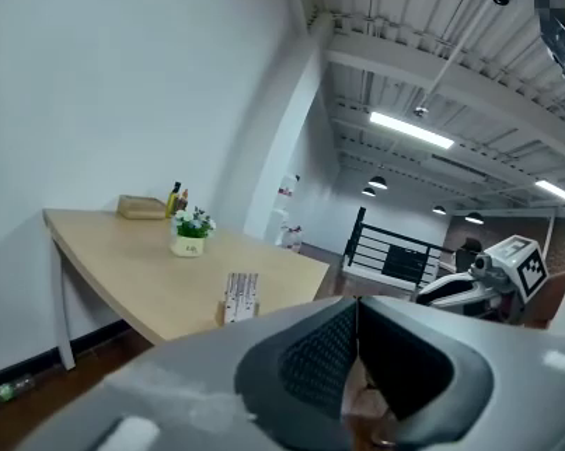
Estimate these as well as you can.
From this vantage point, how far off is point <358, 307>? Give it in m. Answer in JSON.
Answer:
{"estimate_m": 0.1}
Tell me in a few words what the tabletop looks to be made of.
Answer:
Light-coloured wood
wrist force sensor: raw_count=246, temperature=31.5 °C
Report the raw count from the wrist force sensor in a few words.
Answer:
246
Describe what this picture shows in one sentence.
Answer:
A wrist or gripper camera looks past dark gripper fingers at a table holding a potted plant with white flowers, a tray, bottles and a small patterned card, in a large white-walled room with hanging lamps and a black railing.
Point <417, 212>: more than 2 meters from the lens or not? Answer in JSON.
Answer:
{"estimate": true}
What's the z-distance of the card stand at <241, 299> from the camera? Give it in m. Answer in JSON.
Answer:
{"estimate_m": 0.6}
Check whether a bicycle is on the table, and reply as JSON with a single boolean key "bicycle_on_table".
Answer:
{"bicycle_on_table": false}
